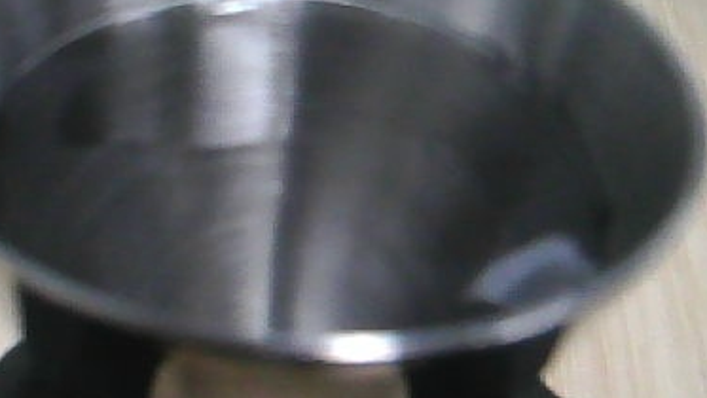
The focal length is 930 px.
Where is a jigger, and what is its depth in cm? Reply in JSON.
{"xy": [294, 158], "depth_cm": 8.7}
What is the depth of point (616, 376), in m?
0.184
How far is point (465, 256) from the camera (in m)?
0.080
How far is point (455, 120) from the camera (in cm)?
7.9
